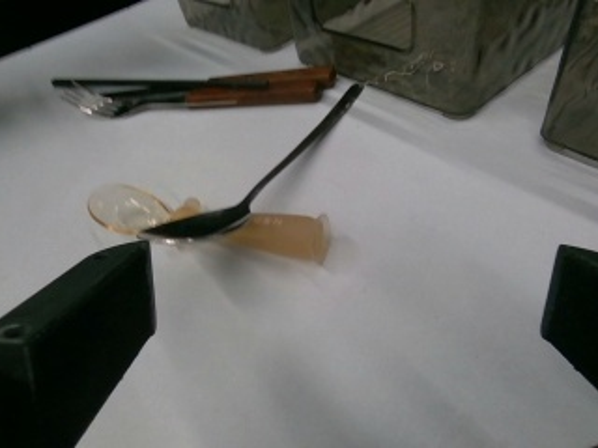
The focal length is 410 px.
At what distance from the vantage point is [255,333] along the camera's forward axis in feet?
0.52

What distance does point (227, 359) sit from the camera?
153 mm

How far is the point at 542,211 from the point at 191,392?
0.516 feet

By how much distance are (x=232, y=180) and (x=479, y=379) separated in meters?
0.15

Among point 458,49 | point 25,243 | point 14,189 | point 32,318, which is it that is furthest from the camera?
point 14,189

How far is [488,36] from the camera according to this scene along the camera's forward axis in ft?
0.64

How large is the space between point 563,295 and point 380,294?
0.08 m

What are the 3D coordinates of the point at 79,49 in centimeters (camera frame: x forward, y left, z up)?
(44.9, 24.2, 19.3)

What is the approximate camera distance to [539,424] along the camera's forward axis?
0.385ft

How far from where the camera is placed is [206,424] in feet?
0.45

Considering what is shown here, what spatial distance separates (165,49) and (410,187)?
0.30 m

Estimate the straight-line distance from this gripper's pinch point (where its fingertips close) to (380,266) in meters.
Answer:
0.06

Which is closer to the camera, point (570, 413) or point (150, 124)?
point (570, 413)

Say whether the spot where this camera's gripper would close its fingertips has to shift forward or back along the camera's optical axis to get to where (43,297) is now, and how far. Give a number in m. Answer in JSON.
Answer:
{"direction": "back", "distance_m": 0.045}

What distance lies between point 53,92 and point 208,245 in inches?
11.36

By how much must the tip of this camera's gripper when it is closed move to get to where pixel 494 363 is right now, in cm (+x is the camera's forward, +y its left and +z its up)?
(2.0, -5.3, -3.9)

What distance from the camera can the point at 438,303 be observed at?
5.93 inches

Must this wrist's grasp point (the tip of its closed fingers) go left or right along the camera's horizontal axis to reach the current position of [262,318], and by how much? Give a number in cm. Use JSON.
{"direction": "left", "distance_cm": 2.5}

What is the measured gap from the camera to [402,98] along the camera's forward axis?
246 mm

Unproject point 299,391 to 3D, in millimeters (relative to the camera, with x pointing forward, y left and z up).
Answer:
(140, 0, -58)

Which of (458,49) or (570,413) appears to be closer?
(570,413)

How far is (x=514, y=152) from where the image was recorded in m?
0.20

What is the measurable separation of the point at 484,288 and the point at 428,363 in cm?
3.7

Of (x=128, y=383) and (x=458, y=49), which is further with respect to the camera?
(x=458, y=49)

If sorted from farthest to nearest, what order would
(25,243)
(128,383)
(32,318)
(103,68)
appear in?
(103,68)
(25,243)
(128,383)
(32,318)

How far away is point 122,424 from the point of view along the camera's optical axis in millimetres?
144

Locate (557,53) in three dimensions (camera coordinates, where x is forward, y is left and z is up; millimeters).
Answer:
(244, -159, 105)
